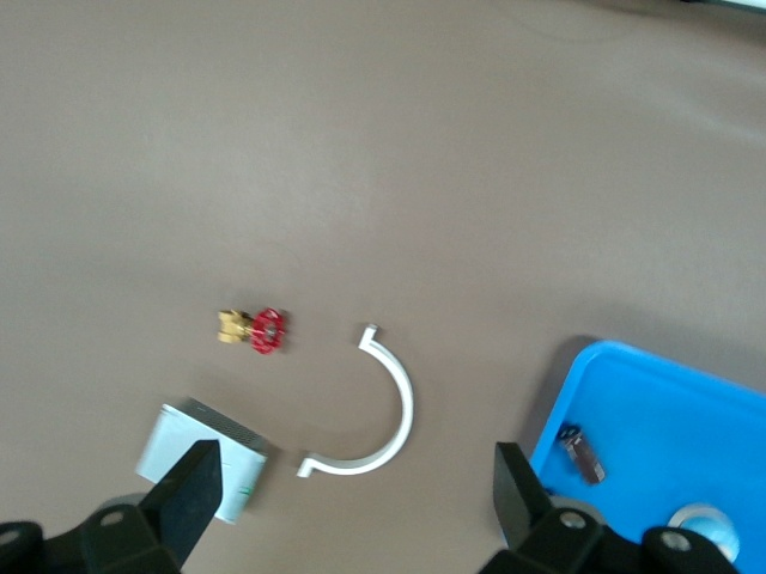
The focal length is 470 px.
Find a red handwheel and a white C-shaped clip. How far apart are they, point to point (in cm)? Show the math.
Red handwheel: at (267, 334), depth ~ 51.3 cm
White C-shaped clip: at (315, 460), depth ~ 54.3 cm
Difference in the image plane ~ 15.9 cm
Depth difference = 54.3 - 51.3 = 3.0 cm
Total distance = sqrt(difference in the image plane**2 + depth difference**2) = sqrt(15.9**2 + 3.0**2) = 16.2 cm
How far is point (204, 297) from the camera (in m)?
0.555
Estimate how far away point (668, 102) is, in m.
0.482
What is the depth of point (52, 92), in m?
0.546
